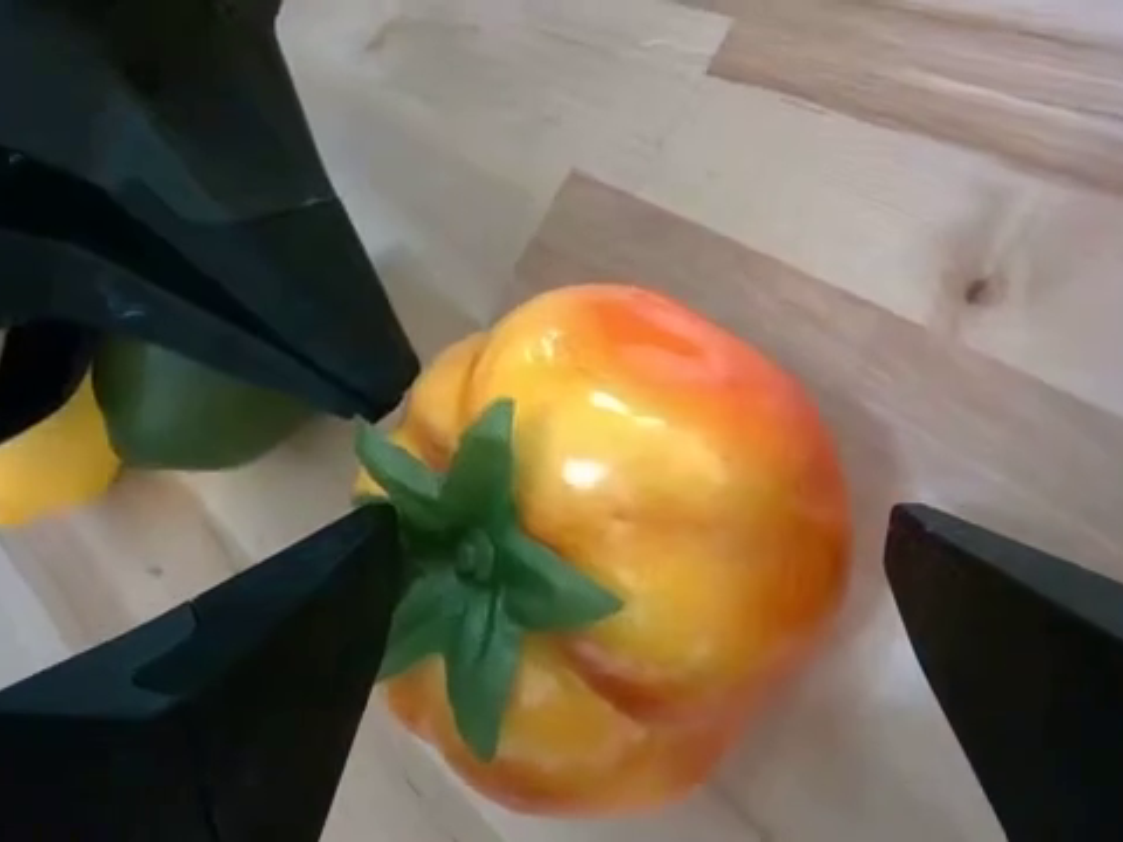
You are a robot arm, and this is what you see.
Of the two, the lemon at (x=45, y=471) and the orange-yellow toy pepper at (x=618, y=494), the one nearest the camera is the orange-yellow toy pepper.
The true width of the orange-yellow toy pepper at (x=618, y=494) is 0.067 m.
